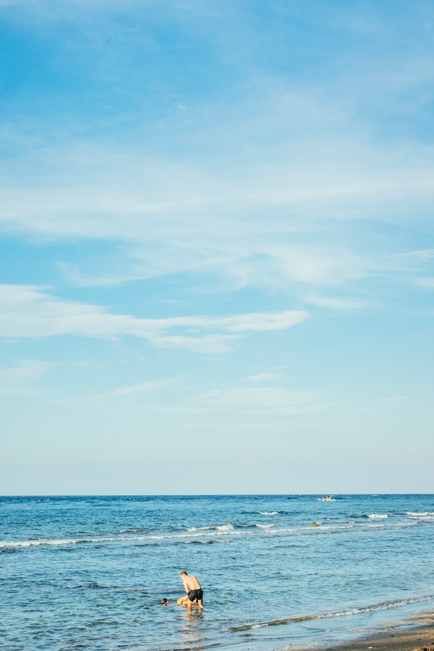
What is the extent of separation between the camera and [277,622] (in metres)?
18.1

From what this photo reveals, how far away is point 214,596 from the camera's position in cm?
2230

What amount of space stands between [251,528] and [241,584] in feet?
140

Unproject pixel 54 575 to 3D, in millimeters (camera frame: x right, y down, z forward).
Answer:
(-6723, 10371, 27862)

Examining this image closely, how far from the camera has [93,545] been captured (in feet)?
143

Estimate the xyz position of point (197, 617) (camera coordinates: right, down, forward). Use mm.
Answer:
(-548, 8063, 18747)

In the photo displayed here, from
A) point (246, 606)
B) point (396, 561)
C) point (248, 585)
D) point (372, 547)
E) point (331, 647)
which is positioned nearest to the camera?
point (331, 647)

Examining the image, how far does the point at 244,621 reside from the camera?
60.3 feet

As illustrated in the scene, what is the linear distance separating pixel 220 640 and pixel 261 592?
769cm

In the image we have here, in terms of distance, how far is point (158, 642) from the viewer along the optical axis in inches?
627

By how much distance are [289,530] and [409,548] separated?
21.3 meters

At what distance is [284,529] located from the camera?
202ft

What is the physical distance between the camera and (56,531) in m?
60.4

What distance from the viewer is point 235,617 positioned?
18.9 m

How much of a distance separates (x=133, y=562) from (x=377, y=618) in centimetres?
1707

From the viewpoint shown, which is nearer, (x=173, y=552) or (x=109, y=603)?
(x=109, y=603)

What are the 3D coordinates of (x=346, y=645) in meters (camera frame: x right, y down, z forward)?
(2.71, 6.77, 14.59)

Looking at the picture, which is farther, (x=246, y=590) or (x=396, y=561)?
(x=396, y=561)

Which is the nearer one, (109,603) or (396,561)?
(109,603)

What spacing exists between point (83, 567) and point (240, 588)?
9645 millimetres

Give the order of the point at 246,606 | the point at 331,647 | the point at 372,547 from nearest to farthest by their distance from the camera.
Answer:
1. the point at 331,647
2. the point at 246,606
3. the point at 372,547

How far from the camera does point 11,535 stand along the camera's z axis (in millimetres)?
55917

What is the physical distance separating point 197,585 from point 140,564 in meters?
13.0
